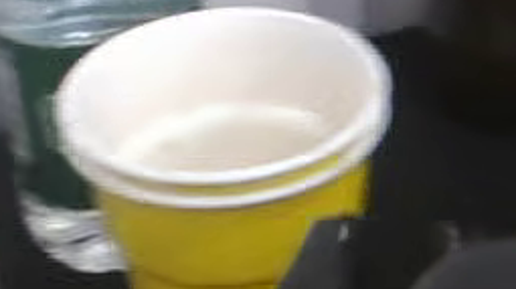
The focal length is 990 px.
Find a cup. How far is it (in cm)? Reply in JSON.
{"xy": [223, 128], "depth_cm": 25.8}
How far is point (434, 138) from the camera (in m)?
0.35
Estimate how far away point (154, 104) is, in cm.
25.0
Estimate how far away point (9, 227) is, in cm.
30.9
